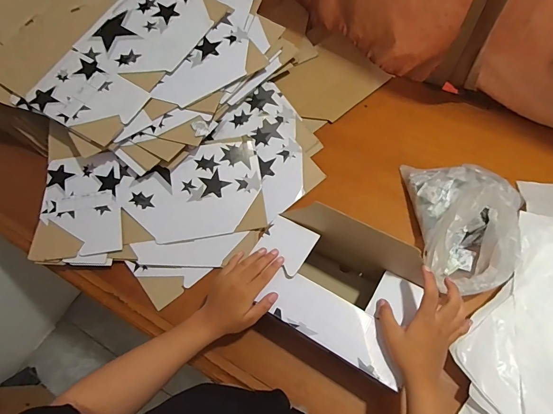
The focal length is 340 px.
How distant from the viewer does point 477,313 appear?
1.816ft

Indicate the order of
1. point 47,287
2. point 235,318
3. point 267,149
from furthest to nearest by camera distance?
point 47,287, point 267,149, point 235,318

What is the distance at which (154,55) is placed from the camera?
70.4 centimetres

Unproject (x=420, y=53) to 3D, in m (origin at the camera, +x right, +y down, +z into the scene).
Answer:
(0.325, -0.346, 0.765)

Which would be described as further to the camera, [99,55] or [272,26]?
[272,26]

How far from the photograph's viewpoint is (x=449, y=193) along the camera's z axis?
618mm

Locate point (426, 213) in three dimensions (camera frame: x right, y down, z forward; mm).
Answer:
(276, 12, 625)

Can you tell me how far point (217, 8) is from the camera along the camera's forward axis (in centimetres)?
75.7

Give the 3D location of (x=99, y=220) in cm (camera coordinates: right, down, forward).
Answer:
(-34.5, 2.6, 66.5)

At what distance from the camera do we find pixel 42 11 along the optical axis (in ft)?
2.373

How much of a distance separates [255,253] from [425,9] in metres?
0.566

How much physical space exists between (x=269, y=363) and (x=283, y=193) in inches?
12.44

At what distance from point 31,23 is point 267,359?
831 mm

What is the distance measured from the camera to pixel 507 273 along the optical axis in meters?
0.544

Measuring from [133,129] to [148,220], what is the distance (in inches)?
7.13

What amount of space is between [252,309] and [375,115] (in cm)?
52.9

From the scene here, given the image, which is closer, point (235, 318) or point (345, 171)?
point (235, 318)

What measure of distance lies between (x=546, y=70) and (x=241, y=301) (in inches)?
28.32

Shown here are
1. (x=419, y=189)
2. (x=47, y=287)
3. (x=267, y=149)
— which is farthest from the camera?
(x=47, y=287)

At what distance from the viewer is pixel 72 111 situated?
656mm

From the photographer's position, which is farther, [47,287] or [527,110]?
[47,287]

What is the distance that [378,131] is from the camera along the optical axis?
0.762m

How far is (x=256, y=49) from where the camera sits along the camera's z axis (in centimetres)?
74.5
